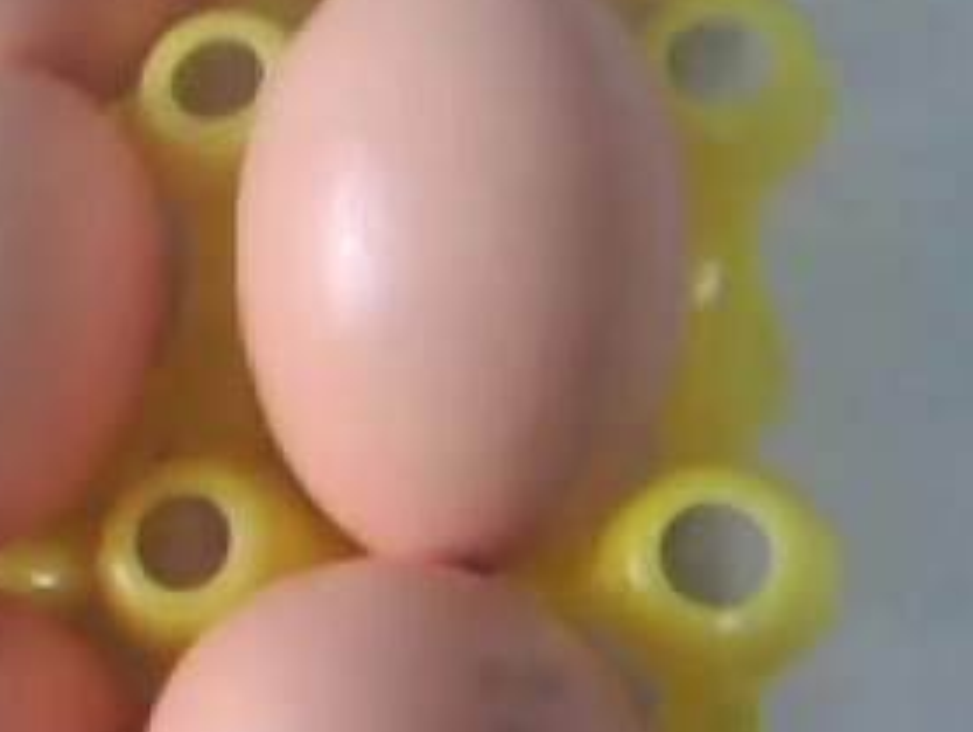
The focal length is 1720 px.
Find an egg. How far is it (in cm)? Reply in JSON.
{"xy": [460, 197], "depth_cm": 13.6}
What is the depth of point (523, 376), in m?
0.136
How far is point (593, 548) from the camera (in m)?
0.150
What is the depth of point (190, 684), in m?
0.137
